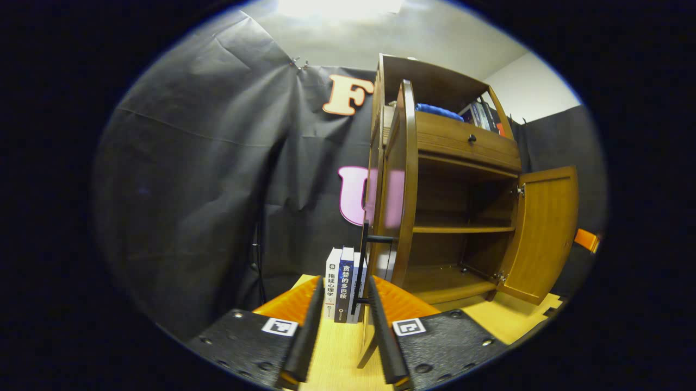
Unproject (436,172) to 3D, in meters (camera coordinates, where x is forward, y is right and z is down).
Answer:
(0.558, 0.320, -0.109)

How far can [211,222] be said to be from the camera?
370mm

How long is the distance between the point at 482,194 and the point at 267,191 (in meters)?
0.930

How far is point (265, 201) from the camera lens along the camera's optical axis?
611 millimetres

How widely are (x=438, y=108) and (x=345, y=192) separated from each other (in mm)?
557

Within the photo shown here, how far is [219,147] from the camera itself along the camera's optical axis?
1.229ft

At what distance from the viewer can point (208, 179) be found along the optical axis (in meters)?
0.356

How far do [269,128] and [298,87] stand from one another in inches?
16.20

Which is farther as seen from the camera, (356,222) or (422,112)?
(356,222)

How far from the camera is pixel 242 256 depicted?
1.748 ft

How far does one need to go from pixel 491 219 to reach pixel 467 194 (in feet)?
0.668

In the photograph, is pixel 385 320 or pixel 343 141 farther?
pixel 343 141

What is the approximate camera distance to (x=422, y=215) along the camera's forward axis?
719 millimetres

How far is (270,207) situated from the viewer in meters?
0.624

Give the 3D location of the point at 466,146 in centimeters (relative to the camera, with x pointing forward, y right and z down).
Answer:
(40.0, 34.9, -17.4)

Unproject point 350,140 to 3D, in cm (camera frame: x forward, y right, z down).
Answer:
(78.6, 1.6, -31.6)

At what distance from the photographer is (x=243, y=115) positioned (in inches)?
16.88

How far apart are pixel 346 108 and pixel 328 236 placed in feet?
2.362

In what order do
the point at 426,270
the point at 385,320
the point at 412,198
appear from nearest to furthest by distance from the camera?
the point at 385,320
the point at 412,198
the point at 426,270

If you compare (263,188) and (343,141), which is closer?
(263,188)

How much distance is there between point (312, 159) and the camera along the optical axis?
29.25 inches

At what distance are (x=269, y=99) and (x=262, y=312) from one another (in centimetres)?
74.1

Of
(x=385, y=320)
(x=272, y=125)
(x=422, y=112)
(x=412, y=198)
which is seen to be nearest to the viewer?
(x=385, y=320)
